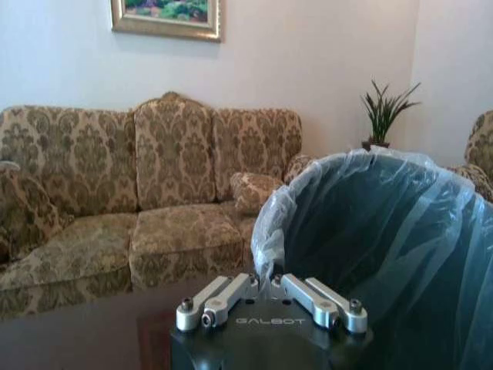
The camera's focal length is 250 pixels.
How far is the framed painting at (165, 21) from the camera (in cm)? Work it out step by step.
Real size ≈ 79.4 cm
Edges: (112, 21), (220, 21)
Size in the image = 220 - 112 = 108 px
Depth = focal length · real size / size in the image = 250 · 79.4 / 108 = 183.8 cm
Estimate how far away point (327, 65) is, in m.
2.428
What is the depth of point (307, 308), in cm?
15.4
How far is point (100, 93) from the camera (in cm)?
183.5
